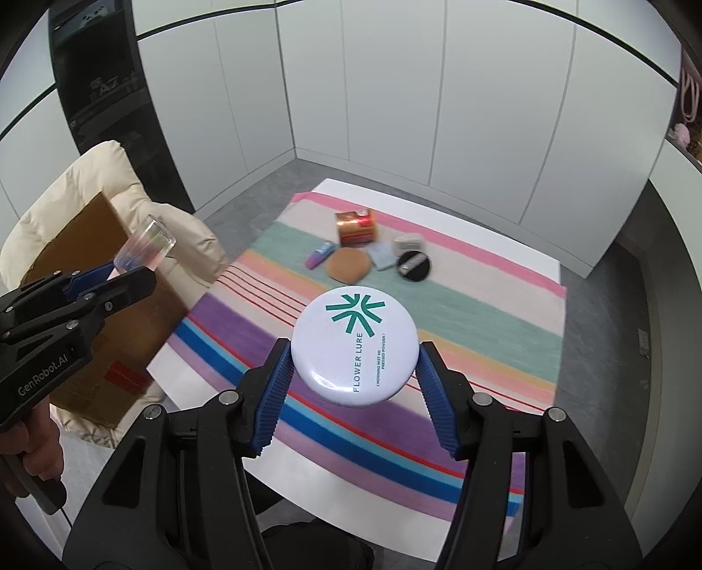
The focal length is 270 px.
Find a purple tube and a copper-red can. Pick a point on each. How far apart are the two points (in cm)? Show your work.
Purple tube: at (319, 254), depth ≈ 42.5 cm
Copper-red can: at (354, 226), depth ≈ 42.0 cm
Gap in the image plane ≈ 7.1 cm
Depth gap = 42.5 - 42.0 = 0.5 cm
Total distance = √(gap in the image plane² + depth gap²) = √(7.1² + 0.5²) = 7.1 cm
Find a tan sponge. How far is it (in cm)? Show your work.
Location: (349, 265)
Opposite edges: (334, 280), (363, 251)
Apparent size = √((363 - 334)² + (280 - 251)²) = 41 px
Real size ≈ 6.4 cm
Depth = focal length × real size / apparent size = 270 × 6.4 / 41 = 42.1 cm
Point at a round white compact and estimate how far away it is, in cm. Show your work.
Location: (356, 344)
Opposite edges: (293, 360), (417, 332)
Apparent size = √((417 - 293)² + (360 - 332)²) = 127 px
Real size ≈ 4.9 cm
Depth = focal length × real size / apparent size = 270 × 4.9 / 127 = 10.4 cm
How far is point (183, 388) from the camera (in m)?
0.302
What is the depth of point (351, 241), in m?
0.434
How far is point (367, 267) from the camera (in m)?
0.412
